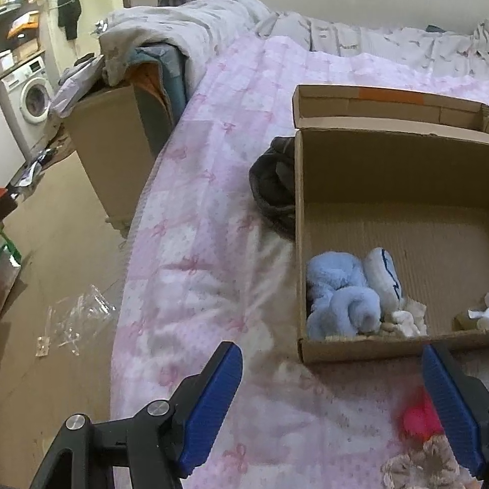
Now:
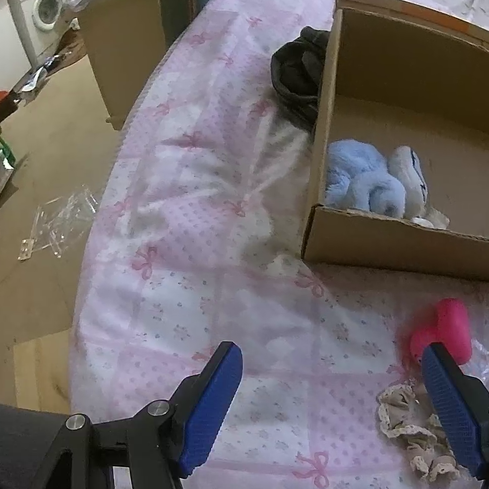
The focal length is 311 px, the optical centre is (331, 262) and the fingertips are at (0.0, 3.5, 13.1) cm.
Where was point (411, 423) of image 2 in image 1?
[413, 485]
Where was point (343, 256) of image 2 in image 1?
[335, 360]
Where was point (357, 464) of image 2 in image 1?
out of view
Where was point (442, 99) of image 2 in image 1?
[407, 188]
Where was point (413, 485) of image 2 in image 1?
out of view
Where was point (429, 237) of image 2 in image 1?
[404, 343]
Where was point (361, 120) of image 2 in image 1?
[336, 224]
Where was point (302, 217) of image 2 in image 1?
[297, 326]
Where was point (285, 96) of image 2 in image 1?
[266, 209]
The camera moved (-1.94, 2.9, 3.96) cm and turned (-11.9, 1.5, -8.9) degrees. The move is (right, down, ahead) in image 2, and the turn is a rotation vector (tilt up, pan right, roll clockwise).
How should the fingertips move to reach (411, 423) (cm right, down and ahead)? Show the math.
Match in image 1: (413, 485)
Lens distortion: significant, but it mostly cancels in the depth
Without the rotation = (413, 485) rotated by (11.9, -1.5, 8.9) degrees = (369, 406)
Parallax in x = 369 − 411 = -42 px
Pixels from centre = 369 − 331 = 38 px
Depth = (focal length × move right − pixels from centre × move ahead) ÷ parallax = (311 × (-1.94) − 38 × 3.96) ÷ (-42) = (-603.34 − 150.48) ÷ (-42) = -753.82 ÷ (-42) = 17.9 cm
Right of the camera ≈ 5.2 cm
Down from the camera ≈ 10.5 cm
Offset = (right, down, depth) − fingertips = (5.2, 10.5, 17.9) − (0.0, 3.5, 13.1) = (5.2, 7.0, 4.8) cm
Would closing now pinch that exact spot? no
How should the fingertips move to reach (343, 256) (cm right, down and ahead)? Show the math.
Match in image 1: (335, 360)
Lens distortion: too large to triangulate
Depth ≈ 20.4 cm
Right of the camera = (x − centre x) × depth ÷ focal length = (343 − 331) × 20.4 ÷ 311 = 0.8 cm
Down from the camera = (y − centre y) × depth ÷ focal length = (256 − 262) × 20.4 ÷ 311 = -0.4 cm
Offset = (right, down, depth) − fingertips = (0.8, -0.4, 20.4) − (0.0, 3.5, 13.1) = (0.8, -3.9, 7.3) cm
Would closing now pinch that exact spot? no
